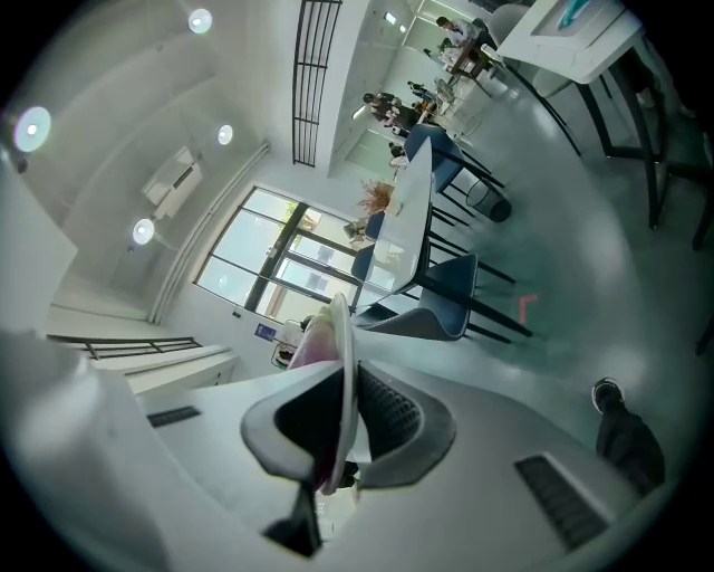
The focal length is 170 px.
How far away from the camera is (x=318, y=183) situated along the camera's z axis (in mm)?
8713

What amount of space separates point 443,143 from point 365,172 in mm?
9596

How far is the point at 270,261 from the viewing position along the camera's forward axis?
746.0 cm

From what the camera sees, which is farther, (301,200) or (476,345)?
(301,200)

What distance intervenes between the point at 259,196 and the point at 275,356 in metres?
8.600

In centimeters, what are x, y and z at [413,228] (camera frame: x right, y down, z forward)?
(35.9, -37.3, 104.3)

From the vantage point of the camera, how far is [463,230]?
2.445 m

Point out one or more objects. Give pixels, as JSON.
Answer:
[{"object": "plate", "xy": [347, 359]}, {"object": "eggplant", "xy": [314, 341]}]

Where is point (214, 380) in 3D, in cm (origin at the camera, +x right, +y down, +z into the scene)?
(-546.3, 361.0, 475.4)

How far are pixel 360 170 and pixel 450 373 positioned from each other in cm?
1155.0

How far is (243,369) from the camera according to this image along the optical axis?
562.1 centimetres

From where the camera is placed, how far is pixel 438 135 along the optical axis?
1690mm

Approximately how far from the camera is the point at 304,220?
8.469 metres

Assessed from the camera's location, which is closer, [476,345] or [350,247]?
[476,345]

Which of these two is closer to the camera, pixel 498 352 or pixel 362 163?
pixel 498 352

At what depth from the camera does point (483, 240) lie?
195.1cm

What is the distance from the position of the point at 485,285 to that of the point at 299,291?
716.2 centimetres

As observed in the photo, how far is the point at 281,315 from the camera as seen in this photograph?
23.208ft
